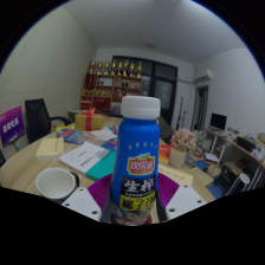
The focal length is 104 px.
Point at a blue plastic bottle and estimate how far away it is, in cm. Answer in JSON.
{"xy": [139, 154], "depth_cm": 8.9}
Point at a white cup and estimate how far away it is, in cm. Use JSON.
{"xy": [54, 182], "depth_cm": 13.9}
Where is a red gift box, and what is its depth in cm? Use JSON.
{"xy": [87, 120], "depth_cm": 66.1}
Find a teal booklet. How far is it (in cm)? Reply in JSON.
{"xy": [99, 162], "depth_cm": 35.3}
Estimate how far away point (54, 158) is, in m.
0.311
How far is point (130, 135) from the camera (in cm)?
8.9
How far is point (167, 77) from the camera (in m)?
3.121
